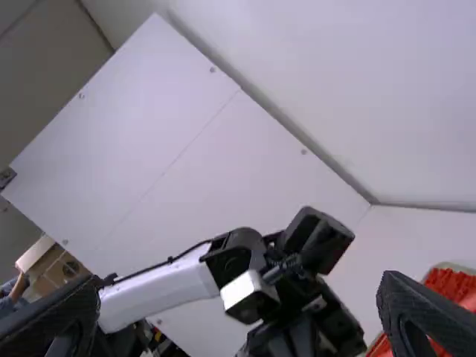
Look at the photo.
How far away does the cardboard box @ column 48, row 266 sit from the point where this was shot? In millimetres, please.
2672 millimeters
